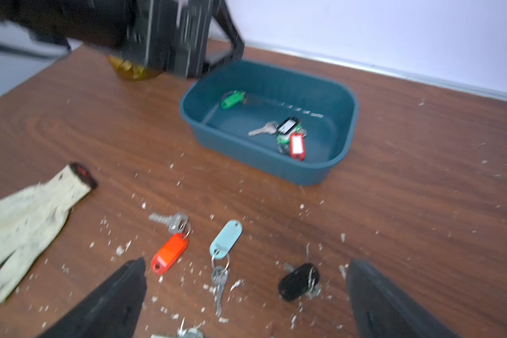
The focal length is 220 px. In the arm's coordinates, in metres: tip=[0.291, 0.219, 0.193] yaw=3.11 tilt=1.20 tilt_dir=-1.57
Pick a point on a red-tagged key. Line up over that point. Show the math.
Red-tagged key: pixel (174, 247)
Where the gripper would land: (249, 324)
Gap right in the picture ≈ -0.090 m
Gap up in the picture ≈ 0.070 m
Picture right, in the arm's axes = (cos(yaw), sin(yaw)) = (cos(3.11), sin(3.11)) = (-1.000, 0.032)
Picture up, in the arm's axes = (-sin(yaw), cos(yaw)) = (-0.032, -1.000)
Move = gap right × picture right + gap up × picture up = -0.090 × (-1.000, 0.032) + 0.070 × (-0.032, -1.000) = (0.088, -0.073) m
New position = tip + move = (0.291, 0.219) + (0.088, -0.073) = (0.379, 0.146) m
Length of the move = √(0.088² + (-0.073)²) = 0.114 m
Lined up to begin with (within 0.02 m)? 0.114 ≥ 0.02, so no
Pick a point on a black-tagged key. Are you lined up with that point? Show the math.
Black-tagged key: pixel (294, 285)
Where the gripper would land: (249, 324)
Gap right in the picture ≈ 0.051 m
Gap up in the picture ≈ 0.033 m
Picture right, in the arm's axes = (cos(yaw), sin(yaw)) = (cos(3.11), sin(3.11)) = (-1.000, 0.032)
Picture up, in the arm's axes = (-sin(yaw), cos(yaw)) = (-0.032, -1.000)
Move = gap right × picture right + gap up × picture up = 0.051 × (-1.000, 0.032) + 0.033 × (-0.032, -1.000) = (-0.052, -0.031) m
New position = tip + move = (0.291, 0.219) + (-0.052, -0.031) = (0.239, 0.188) m
Length of the move = √((-0.052)² + (-0.031)²) = 0.061 m
Lined up (within 0.02 m)? 0.061 ≥ 0.02, so no
